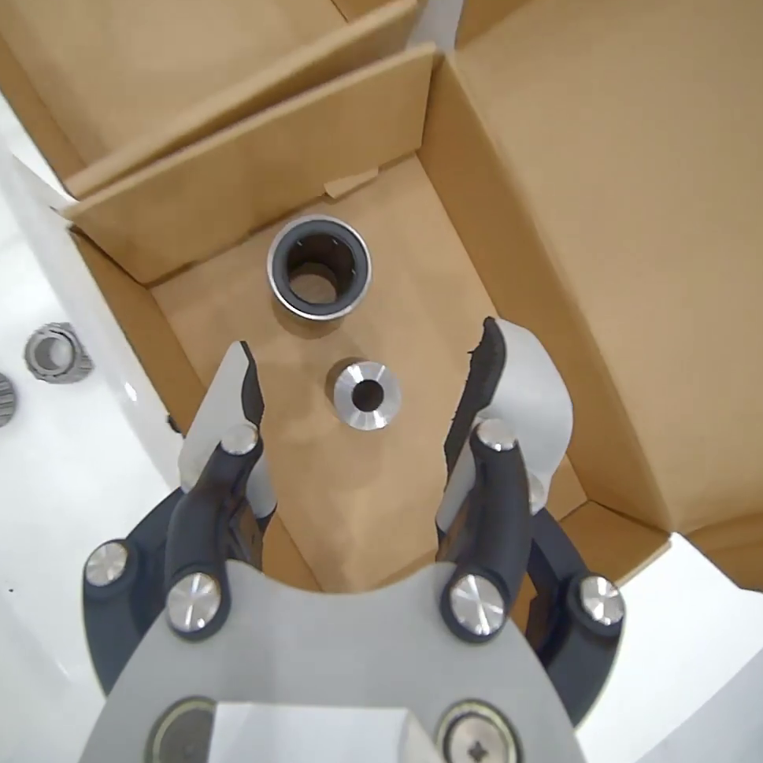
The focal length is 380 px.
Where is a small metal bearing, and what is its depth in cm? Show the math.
Pixel: (55, 355)
Edges: (39, 328), (71, 383)
Apparent span = √((71 − 39)² + (383 − 328)²) = 64 px
True span ≈ 3.7 cm
Depth = focal length × true span / apparent span = 380 × 3.7 / 64 = 22.0 cm
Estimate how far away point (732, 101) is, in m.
0.141
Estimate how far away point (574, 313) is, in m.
0.193
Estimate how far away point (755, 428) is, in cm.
17.4
